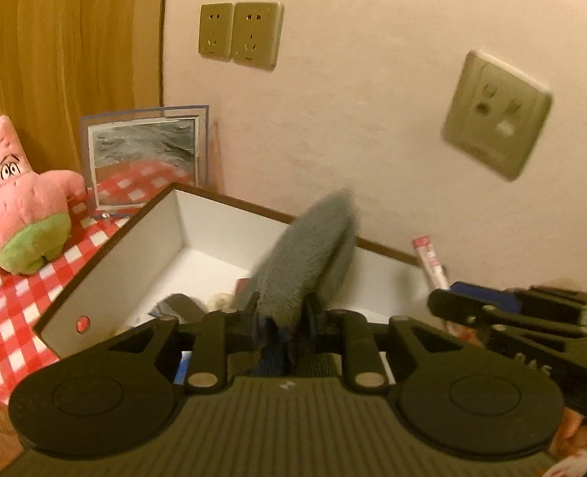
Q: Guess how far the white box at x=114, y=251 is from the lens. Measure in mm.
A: 254 mm
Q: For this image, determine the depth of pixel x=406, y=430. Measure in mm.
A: 42 mm
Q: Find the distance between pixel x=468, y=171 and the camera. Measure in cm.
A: 22.5 cm
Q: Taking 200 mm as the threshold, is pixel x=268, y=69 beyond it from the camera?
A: yes
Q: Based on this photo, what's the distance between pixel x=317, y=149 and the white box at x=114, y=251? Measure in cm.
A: 25.8 cm
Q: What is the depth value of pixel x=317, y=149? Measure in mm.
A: 330 mm
